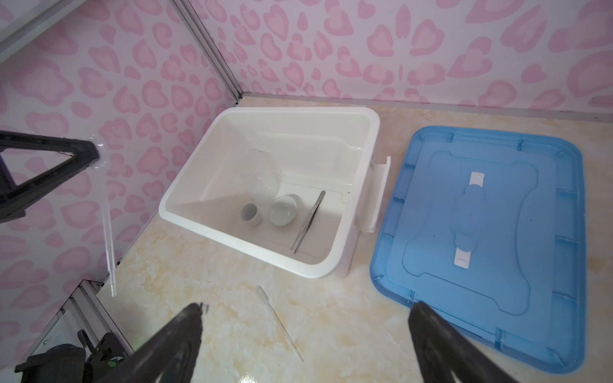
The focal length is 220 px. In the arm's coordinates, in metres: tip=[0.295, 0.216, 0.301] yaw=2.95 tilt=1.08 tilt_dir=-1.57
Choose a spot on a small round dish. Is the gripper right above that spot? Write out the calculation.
Small round dish: pixel (282, 212)
Where the gripper would land: (367, 333)
Offset right in the picture: about -0.142 m
Offset up in the picture: about 0.209 m
Picture right, in the arm's axes = (cos(yaw), sin(yaw)) = (cos(2.95), sin(2.95)) = (-0.982, 0.190)
Picture up, in the arm's axes = (-sin(yaw), cos(yaw)) = (-0.190, -0.982)
Move = offset right * picture right + offset up * picture up = -0.142 * (-0.982, 0.190) + 0.209 * (-0.190, -0.982) = (0.100, -0.232) m
Target = tip + move = (0.295, 0.216) + (0.100, -0.232) = (0.395, -0.016) m
Distance to move = sqrt(0.100^2 + (-0.232)^2) = 0.253 m
Lined up (within 0.02 m)? 0.253 >= 0.02, so no
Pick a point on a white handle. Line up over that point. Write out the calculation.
White handle: pixel (377, 173)
Where the gripper would land: (367, 333)
Offset right in the picture: about 0.054 m
Offset up in the picture: about 0.163 m
Picture right, in the arm's axes = (cos(yaw), sin(yaw)) = (cos(2.95), sin(2.95)) = (-0.982, 0.190)
Picture up, in the arm's axes = (-sin(yaw), cos(yaw)) = (-0.190, -0.982)
Move = offset right * picture right + offset up * picture up = 0.054 * (-0.982, 0.190) + 0.163 * (-0.190, -0.982) = (-0.084, -0.150) m
Target = tip + move = (0.295, 0.216) + (-0.084, -0.150) = (0.211, 0.066) m
Distance to move = sqrt((-0.084)^2 + (-0.150)^2) = 0.172 m
Lined up to begin with (within 0.02 m)? 0.172 >= 0.02, so no
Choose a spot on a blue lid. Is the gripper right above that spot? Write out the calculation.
Blue lid: pixel (486, 209)
Where the gripper would land: (367, 333)
Offset right in the picture: about 0.215 m
Offset up in the picture: about 0.157 m
Picture right, in the arm's axes = (cos(yaw), sin(yaw)) = (cos(2.95), sin(2.95)) = (-0.982, 0.190)
Picture up, in the arm's axes = (-sin(yaw), cos(yaw)) = (-0.190, -0.982)
Move = offset right * picture right + offset up * picture up = 0.215 * (-0.982, 0.190) + 0.157 * (-0.190, -0.982) = (-0.241, -0.113) m
Target = tip + move = (0.295, 0.216) + (-0.241, -0.113) = (0.054, 0.103) m
Distance to move = sqrt((-0.241)^2 + (-0.113)^2) = 0.266 m
Lined up (within 0.02 m)? 0.266 >= 0.02, so no
